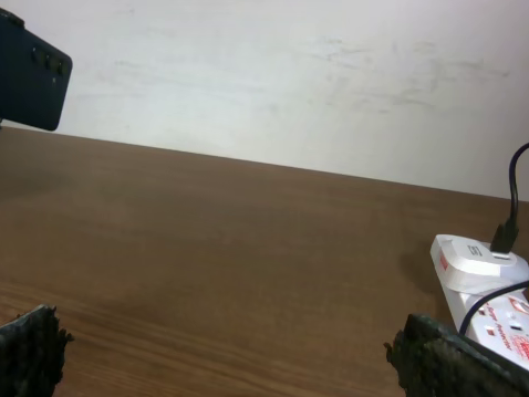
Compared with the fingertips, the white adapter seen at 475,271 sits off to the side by 21.5 centimeters to the right.
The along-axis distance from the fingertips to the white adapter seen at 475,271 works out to 19.1 centimeters.
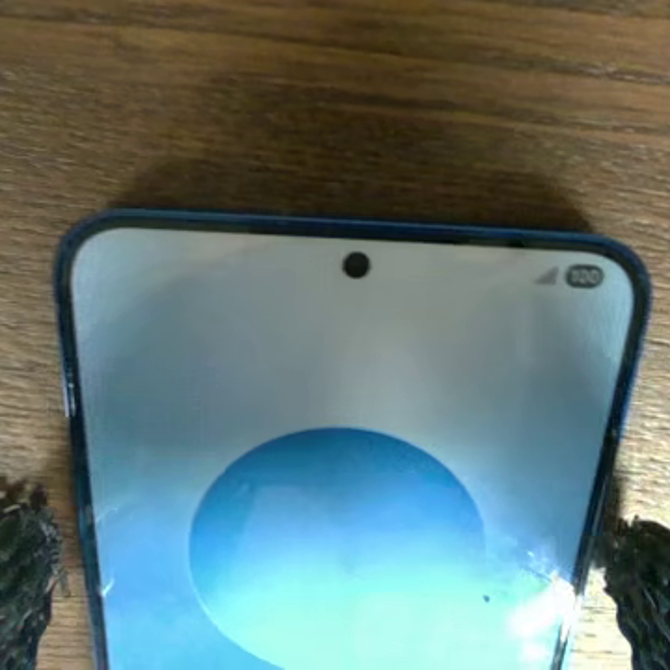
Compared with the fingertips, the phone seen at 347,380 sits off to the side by 0.1 centimeters to the right.
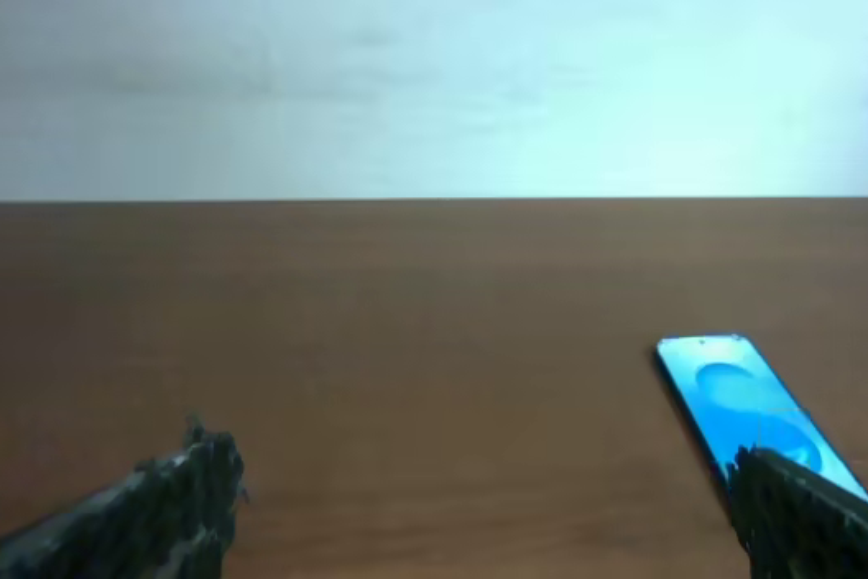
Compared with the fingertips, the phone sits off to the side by 15.7 centimeters to the right.
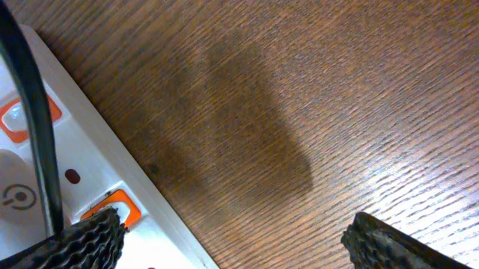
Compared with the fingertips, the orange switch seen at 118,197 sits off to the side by 5.2 centimeters to the left.
